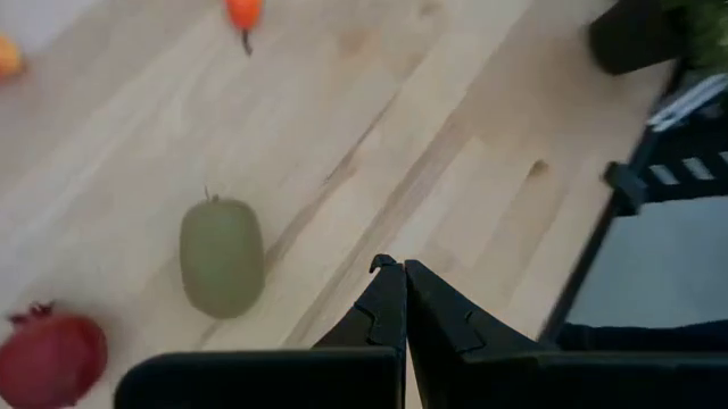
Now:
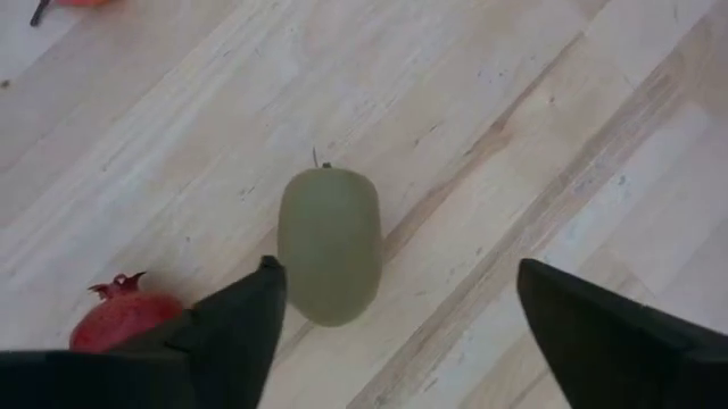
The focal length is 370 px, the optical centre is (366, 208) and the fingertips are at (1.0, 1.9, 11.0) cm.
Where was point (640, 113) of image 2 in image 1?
[445, 145]
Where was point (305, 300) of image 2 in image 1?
[206, 304]
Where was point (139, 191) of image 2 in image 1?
[49, 233]
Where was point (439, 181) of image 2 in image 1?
[306, 204]
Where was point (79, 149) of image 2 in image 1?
out of view
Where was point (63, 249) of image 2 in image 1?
out of view
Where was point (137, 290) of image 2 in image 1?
[51, 315]
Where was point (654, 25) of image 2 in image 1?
[446, 85]
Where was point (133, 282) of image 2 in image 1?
[48, 308]
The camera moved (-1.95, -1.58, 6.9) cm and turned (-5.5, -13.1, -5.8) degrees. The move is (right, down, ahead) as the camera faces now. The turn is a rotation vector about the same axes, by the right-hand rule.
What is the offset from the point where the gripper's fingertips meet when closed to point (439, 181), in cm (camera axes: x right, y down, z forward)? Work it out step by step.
Match in image 1: (306, 204)
Lens distortion: small
Corrected for the turn = (306, 204) rotated by (5.5, 13.1, 5.8) degrees = (393, 167)
Shift in x = 393 - 439 = -46 px
Pixels from centre = 393 - 366 = 27 px
Depth = (focal length * move right - pixels from centre * move ahead) / shift = (370 * (-1.95) - 27 * 6.9) / (-46) = (-721.5 - 186.3) / (-46) = -907.8 / (-46) = 19.7 cm
Right of the camera = (x - centre x) * depth / focal length = (439 - 366) * 19.7 / 370 = 3.9 cm
Down from the camera = (y - centre y) * depth / focal length = (181 - 208) * 19.7 / 370 = -1.4 cm
Offset = (right, down, depth) - fingertips = (3.9, -1.4, 19.7) - (1.0, 1.9, 11.0) = (2.9, -3.3, 8.7) cm
Between the fingers? no
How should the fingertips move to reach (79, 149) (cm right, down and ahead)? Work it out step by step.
Match in image 1: out of view, so can't triangulate
Depth ≈ 17.9 cm
Right of the camera ≈ -14.1 cm
Down from the camera ≈ -2.9 cm
Offset = (right, down, depth) - fingertips = (-14.1, -2.9, 17.9) - (1.0, 1.9, 11.0) = (-15.1, -4.8, 6.9) cm
Between the fingers? no
